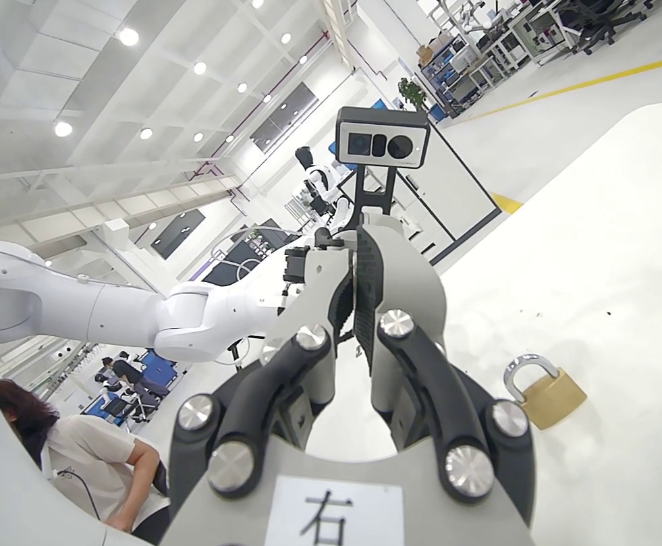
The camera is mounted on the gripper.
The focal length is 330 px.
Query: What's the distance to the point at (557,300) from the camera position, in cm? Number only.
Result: 31.7
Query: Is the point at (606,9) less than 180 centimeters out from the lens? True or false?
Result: false
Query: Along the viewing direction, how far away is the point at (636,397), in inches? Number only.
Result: 8.0
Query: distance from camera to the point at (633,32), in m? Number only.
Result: 2.514
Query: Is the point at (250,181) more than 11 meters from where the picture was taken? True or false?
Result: false
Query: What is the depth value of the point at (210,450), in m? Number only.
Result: 0.066
